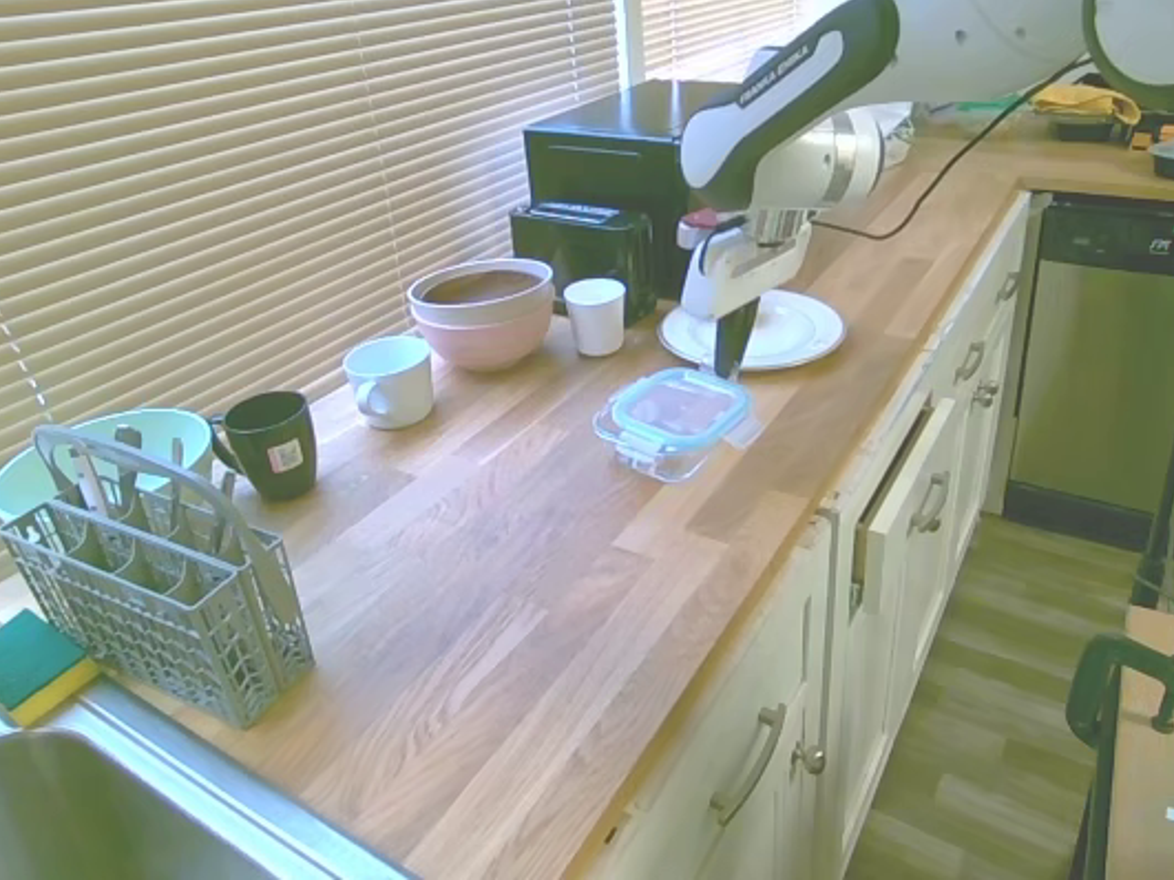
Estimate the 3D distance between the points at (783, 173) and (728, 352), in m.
0.28
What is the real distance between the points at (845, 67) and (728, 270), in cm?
28.8
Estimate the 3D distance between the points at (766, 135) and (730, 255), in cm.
19.1
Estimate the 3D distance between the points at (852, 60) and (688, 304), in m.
0.33
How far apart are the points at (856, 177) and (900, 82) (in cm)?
17.1
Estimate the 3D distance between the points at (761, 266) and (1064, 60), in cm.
40.0
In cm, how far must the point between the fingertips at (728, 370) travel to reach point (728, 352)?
3.1
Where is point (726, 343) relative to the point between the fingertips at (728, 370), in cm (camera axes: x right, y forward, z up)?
-0.5, -2.8, 2.9
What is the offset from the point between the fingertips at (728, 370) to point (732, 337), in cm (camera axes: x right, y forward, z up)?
0.1, -3.9, 3.6
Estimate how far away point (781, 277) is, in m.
0.94
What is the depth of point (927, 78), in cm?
56.1
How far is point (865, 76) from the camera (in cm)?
57.2
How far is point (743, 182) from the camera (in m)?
0.70
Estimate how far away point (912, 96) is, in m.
0.58
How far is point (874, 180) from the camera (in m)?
0.74
